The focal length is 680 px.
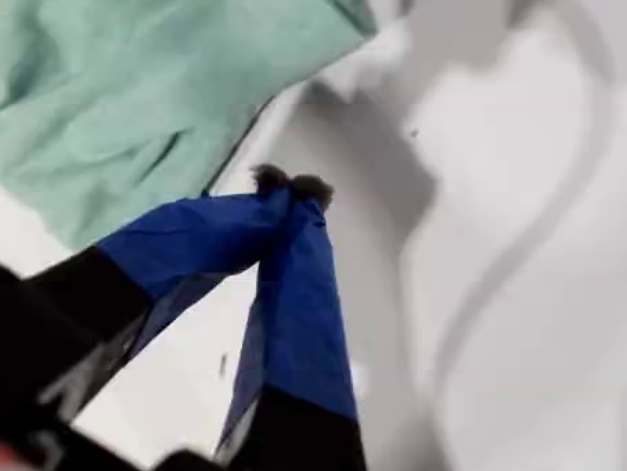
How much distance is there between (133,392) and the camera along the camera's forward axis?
13.33 inches

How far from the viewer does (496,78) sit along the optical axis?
10.49 inches

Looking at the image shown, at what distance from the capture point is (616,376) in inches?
10.94

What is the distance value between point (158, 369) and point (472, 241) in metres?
0.164

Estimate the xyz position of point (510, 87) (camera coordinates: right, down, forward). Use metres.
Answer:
(0.075, -0.056, 0.266)

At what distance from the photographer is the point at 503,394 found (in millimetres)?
289

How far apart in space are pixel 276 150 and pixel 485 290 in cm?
10.6

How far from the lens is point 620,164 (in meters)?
0.260

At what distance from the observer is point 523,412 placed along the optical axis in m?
0.288

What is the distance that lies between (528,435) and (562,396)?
22 millimetres

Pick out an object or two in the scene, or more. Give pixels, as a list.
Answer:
- tshirt (137, 50)

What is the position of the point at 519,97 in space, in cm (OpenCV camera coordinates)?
(7.8, -5.3, 26.6)

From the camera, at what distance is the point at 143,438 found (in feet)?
1.118

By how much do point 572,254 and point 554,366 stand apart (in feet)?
0.152

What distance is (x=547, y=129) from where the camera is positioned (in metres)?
0.265
